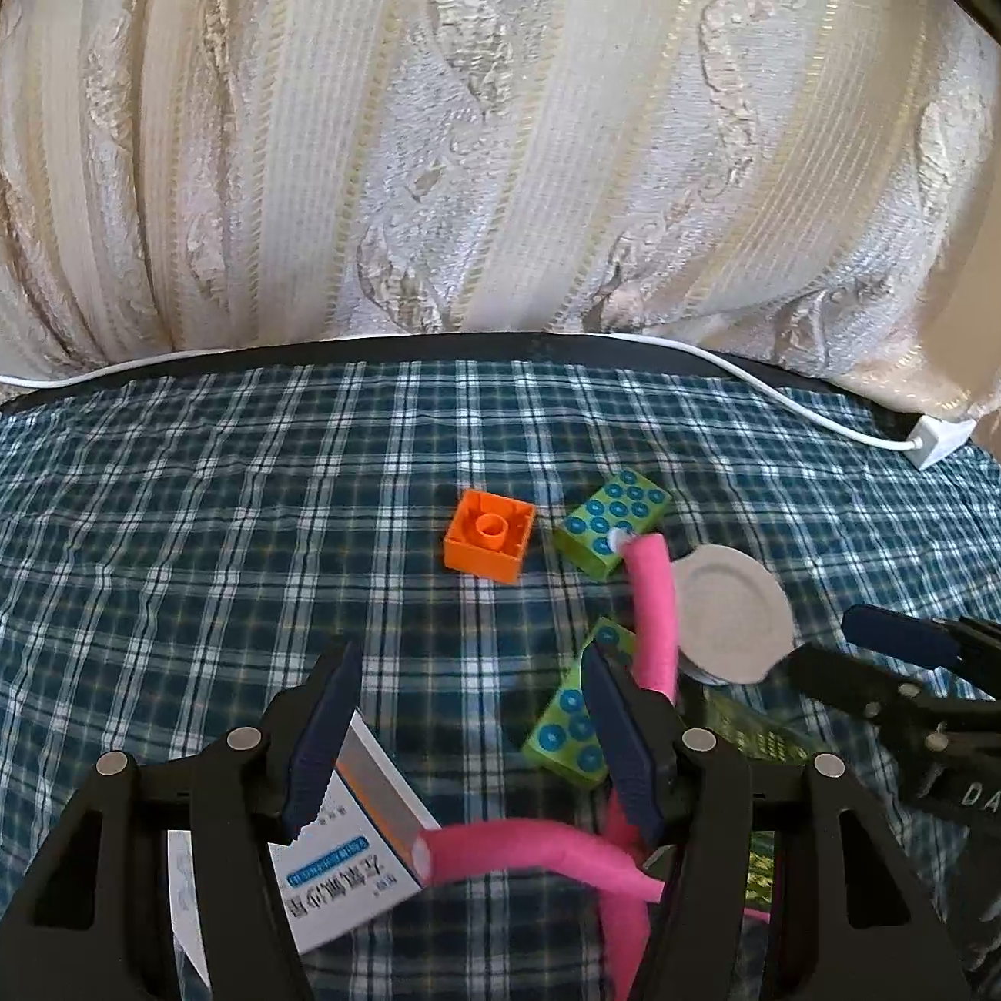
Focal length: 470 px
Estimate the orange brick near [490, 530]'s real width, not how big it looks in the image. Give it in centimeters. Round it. 3 centimeters
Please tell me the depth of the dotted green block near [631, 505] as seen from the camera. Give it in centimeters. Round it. 22 centimeters
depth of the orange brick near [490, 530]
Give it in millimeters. 203 millimeters
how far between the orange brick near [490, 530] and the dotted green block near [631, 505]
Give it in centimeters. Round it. 7 centimeters
